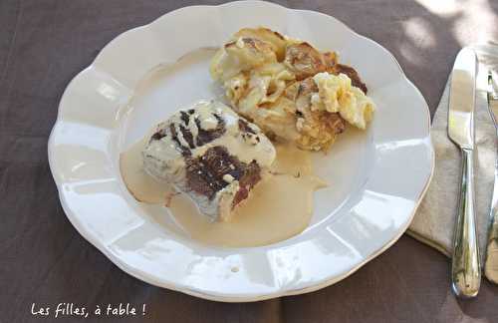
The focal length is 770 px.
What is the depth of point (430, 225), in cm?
56.9
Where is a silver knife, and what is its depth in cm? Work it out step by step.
Location: (466, 199)
Edges: (464, 48), (466, 297)
Size in the image = sqrt((466 - 464)^2 + (297 - 48)^2) = 249 px
Actual size ≈ 19.1 cm
Depth = focal length * actual size / size in the image = 770 * 19.1 / 249 = 59.1 cm
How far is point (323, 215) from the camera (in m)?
0.582
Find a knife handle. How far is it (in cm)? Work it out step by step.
Location: (465, 236)
Edges: (465, 296), (467, 149)
Size in the image = sqrt((467 - 465)^2 + (296 - 149)^2) = 147 px
Actual size ≈ 10.5 cm
Depth = focal length * actual size / size in the image = 770 * 10.5 / 147 = 55.0 cm
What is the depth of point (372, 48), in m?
0.672
